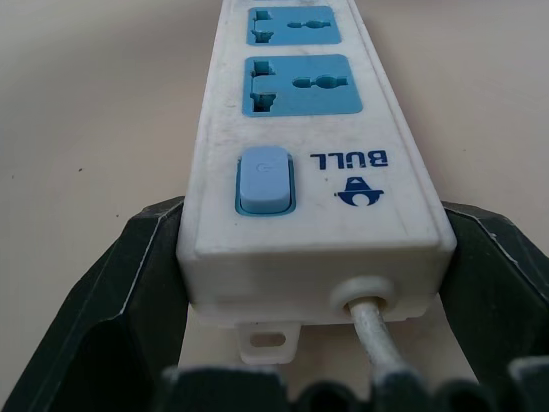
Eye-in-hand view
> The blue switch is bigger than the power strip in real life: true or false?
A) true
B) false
B) false
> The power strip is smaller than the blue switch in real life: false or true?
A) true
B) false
B) false
